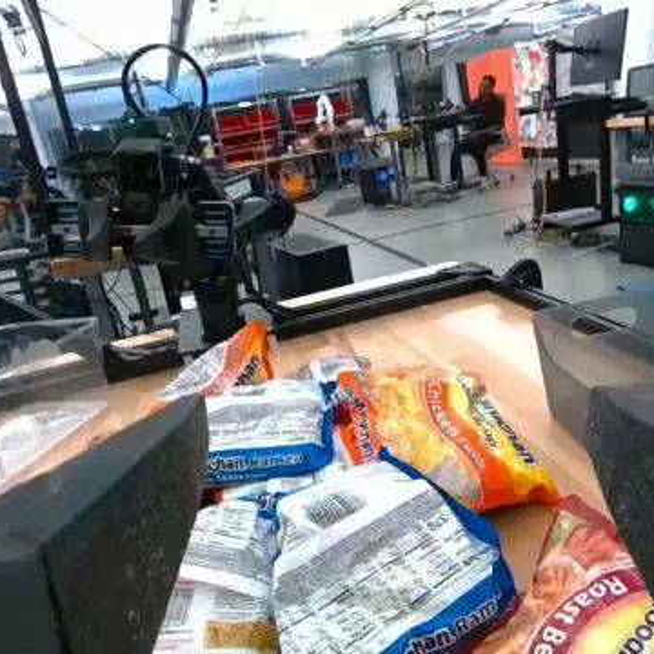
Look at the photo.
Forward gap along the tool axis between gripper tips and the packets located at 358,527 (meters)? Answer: Roughly 0.156 m ahead of the tips.
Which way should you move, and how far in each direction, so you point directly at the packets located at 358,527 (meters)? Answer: 0.000 m left and 0.150 m down, roughly.
